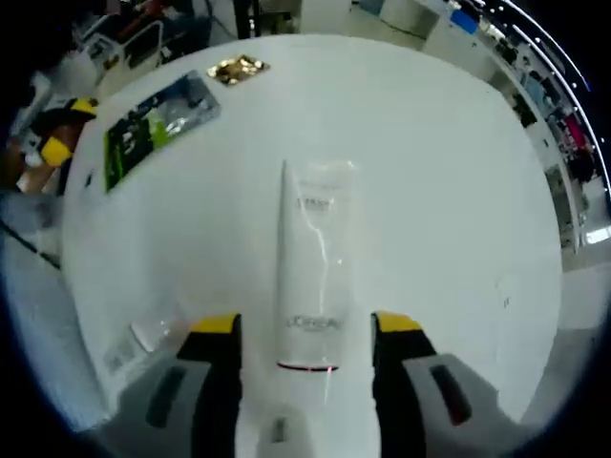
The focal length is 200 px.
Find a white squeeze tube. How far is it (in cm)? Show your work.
Pixel: (315, 286)
Endpoints: (278, 265), (350, 266)
Size in pixels = √((350 − 278)² + (266 − 265)²) = 72 px
Real size ≈ 5.4 cm
Depth = focal length × real size / size in pixels = 200 × 5.4 / 72 = 15.0 cm
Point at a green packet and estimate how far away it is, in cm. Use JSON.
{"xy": [183, 105], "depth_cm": 16.1}
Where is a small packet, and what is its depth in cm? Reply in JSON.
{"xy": [234, 71], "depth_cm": 18.0}
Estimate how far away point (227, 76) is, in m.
0.177
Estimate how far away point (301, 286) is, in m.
0.141
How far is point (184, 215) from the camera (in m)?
0.142
